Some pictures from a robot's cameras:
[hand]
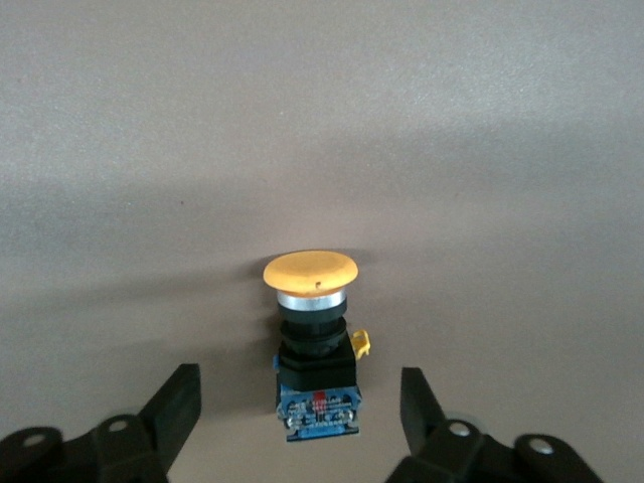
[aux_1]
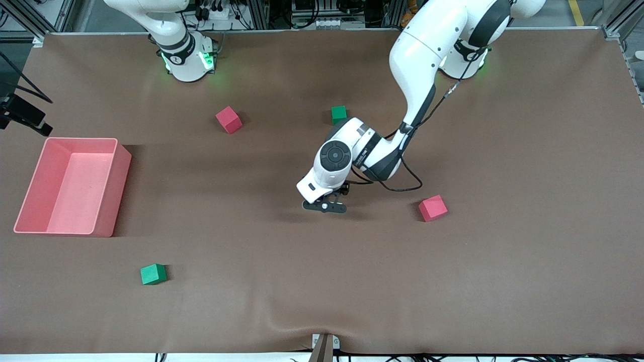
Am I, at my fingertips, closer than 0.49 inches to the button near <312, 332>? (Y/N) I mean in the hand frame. N
